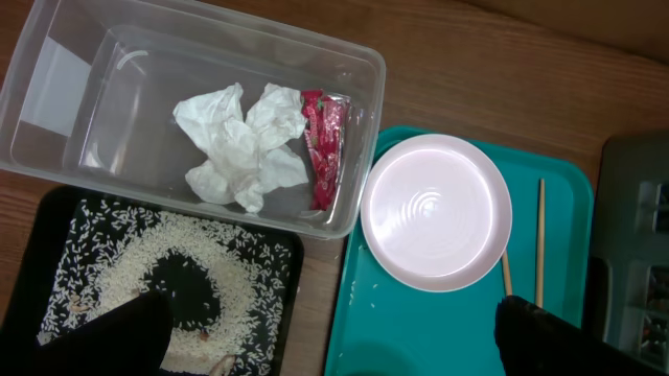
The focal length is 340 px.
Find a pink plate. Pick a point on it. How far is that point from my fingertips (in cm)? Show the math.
Where the fingertips would meet: at (332, 309), depth ≈ 9.5 cm
Pink plate: at (435, 212), depth ≈ 41.7 cm
Ahead = object depth - fingertip depth = 41.7 - 9.5 = 32.2 cm
Right of the fingertips ≈ 12.4 cm
Down from the fingertips ≈ -0.5 cm
Distance = √(ahead² + right² + down²) = √(32.2² + 12.4² + (-0.5)²) = 34.5 cm
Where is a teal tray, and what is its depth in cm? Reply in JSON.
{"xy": [412, 332], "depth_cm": 40.4}
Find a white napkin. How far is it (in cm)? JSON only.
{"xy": [249, 167], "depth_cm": 35.8}
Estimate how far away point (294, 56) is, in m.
0.368
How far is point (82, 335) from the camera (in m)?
0.065
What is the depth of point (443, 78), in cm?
44.3
